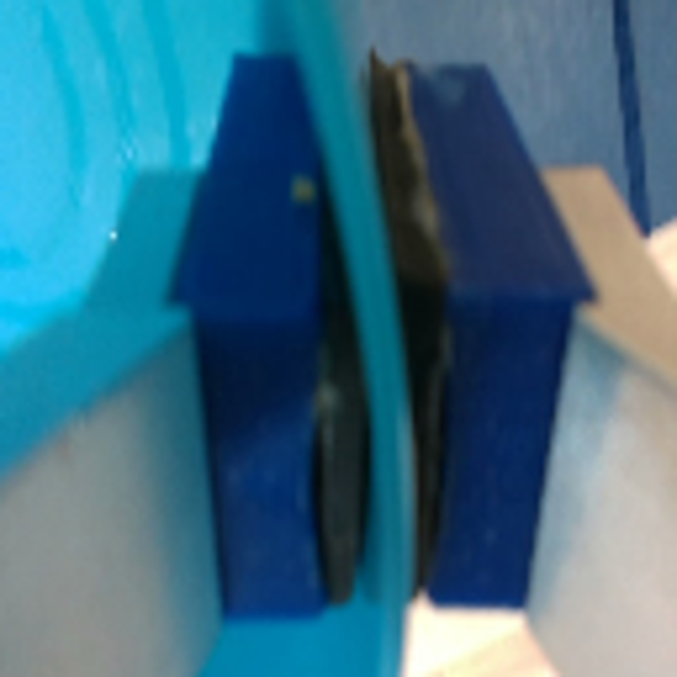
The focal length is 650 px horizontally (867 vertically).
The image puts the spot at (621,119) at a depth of 273 mm.
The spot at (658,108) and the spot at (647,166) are 18 mm apart.
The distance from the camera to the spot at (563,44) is 264 mm.
